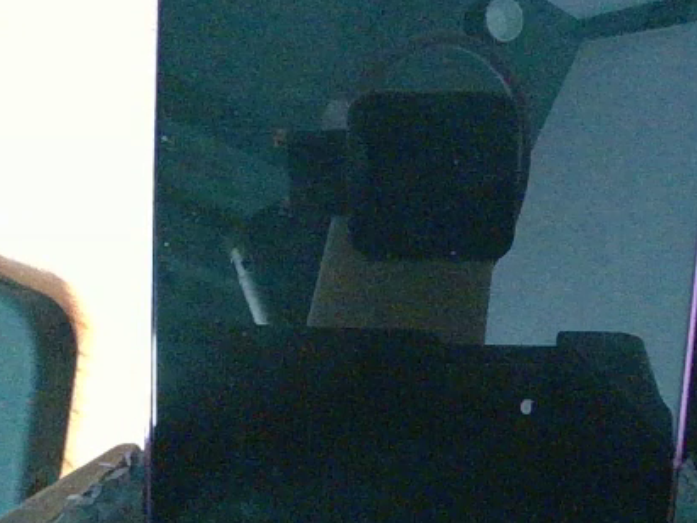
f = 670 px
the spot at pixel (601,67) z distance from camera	8cm
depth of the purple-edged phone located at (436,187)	8cm
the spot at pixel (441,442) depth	9cm
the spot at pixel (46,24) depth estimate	17cm
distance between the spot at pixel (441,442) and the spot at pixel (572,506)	2cm
